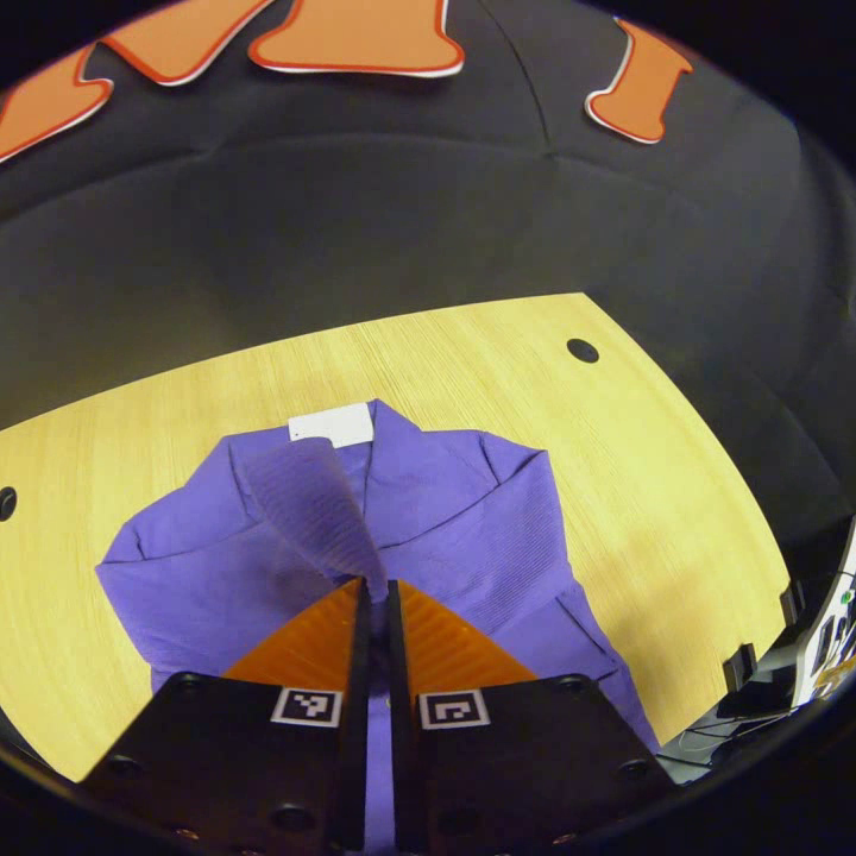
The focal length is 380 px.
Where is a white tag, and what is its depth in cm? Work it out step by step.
Position in the image: (331, 425)
Edge pixels: (291, 438), (371, 420)
Apparent span = sqrt((371 - 291)^2 + (438 - 420)^2) = 82 px
Physical span ≈ 9.0 cm
Distance from the camera = focal length * physical span / apparent span = 380 * 9.0 / 82 = 41.7 cm
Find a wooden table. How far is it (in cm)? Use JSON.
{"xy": [95, 440], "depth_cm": 40.4}
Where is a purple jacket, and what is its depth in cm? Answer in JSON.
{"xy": [453, 523], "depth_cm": 35.0}
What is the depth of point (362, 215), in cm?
32.4
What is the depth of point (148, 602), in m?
0.29
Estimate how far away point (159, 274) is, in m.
0.30
